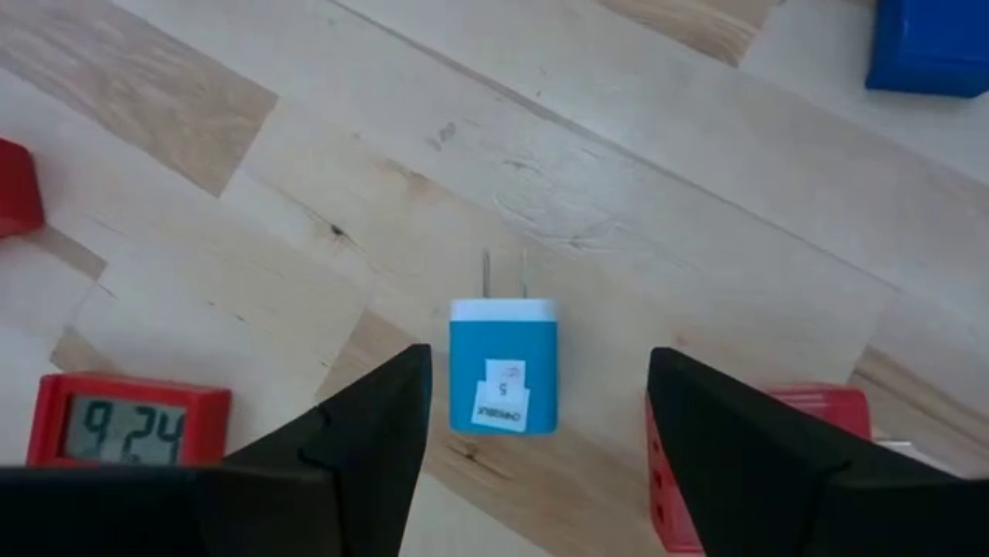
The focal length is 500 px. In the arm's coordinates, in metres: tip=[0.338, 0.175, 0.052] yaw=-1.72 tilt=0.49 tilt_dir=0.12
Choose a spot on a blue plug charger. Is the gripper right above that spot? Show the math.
Blue plug charger: at (502, 364)
Spot straight below the gripper: (549, 358)
Error right in the picture: about -0.013 m
Error up in the picture: about -0.002 m
Picture right, in the arm's axes = (cos(yaw), sin(yaw)) = (cos(-1.72), sin(-1.72)) = (-0.149, -0.989)
Picture up, in the arm's axes = (-sin(yaw), cos(yaw)) = (0.989, -0.149)
Move = error right * picture right + error up * picture up = -0.013 * (-0.149, -0.989) + (-0.002) * (0.989, -0.149) = (0.000, 0.013) m
Target = tip + move = (0.338, 0.175) + (0.000, 0.013) = (0.338, 0.188) m
Distance to move = sqrt(0.000^2 + 0.013^2) = 0.013 m
Lined up (within 0.02 m)? 0.013 < 0.02, so yes
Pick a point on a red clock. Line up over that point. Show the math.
Red clock: at (132, 421)
Spot straight below the gripper: (549, 358)
Error right in the picture: about -0.146 m
Error up in the picture: about -0.025 m
Picture right, in the arm's axes = (cos(yaw), sin(yaw)) = (cos(-1.72), sin(-1.72)) = (-0.149, -0.989)
Picture up, in the arm's axes = (-sin(yaw), cos(yaw)) = (0.989, -0.149)
Move = error right * picture right + error up * picture up = -0.146 * (-0.149, -0.989) + (-0.025) * (0.989, -0.149) = (-0.003, 0.148) m
Target = tip + move = (0.338, 0.175) + (-0.003, 0.148) = (0.335, 0.323) m
Distance to move = sqrt((-0.003)^2 + 0.148^2) = 0.148 m
Lined up already (within 0.02 m)? 0.148 >= 0.02, so no
